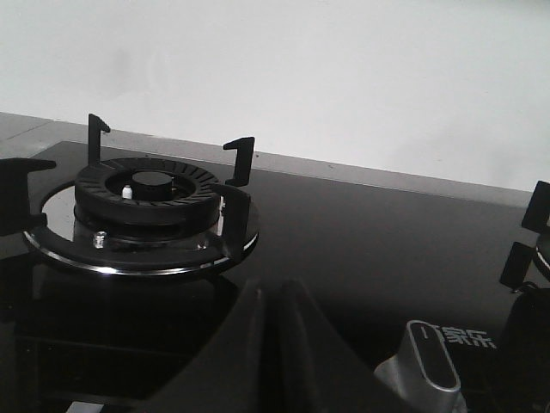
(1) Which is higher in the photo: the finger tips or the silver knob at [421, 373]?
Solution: The finger tips.
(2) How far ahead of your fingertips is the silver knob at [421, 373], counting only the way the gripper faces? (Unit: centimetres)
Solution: 3.9 centimetres.
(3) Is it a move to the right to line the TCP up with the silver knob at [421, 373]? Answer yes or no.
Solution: Yes.
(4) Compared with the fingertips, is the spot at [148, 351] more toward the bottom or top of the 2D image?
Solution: Bottom.
